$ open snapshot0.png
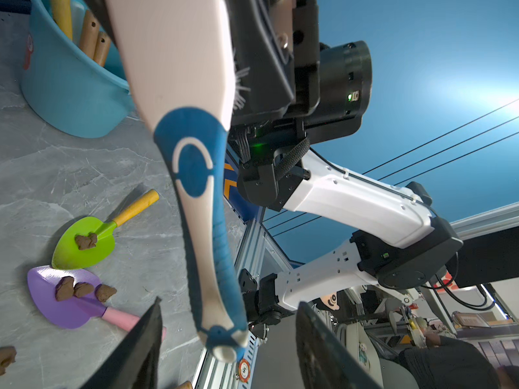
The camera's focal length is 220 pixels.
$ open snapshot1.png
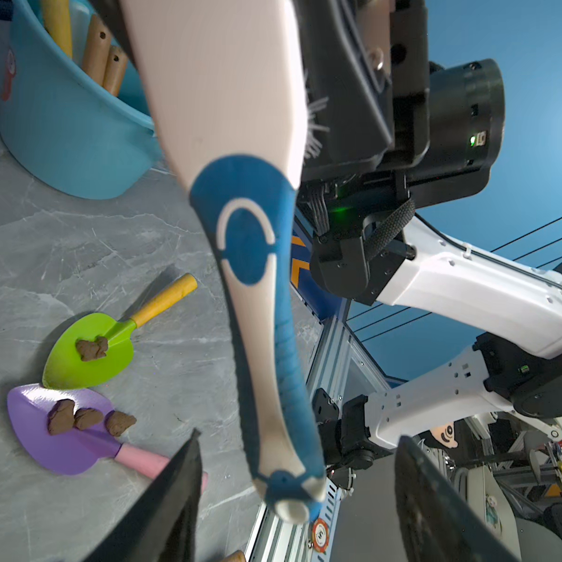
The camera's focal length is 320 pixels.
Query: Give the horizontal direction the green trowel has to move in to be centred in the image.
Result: right
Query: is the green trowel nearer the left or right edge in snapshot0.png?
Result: left
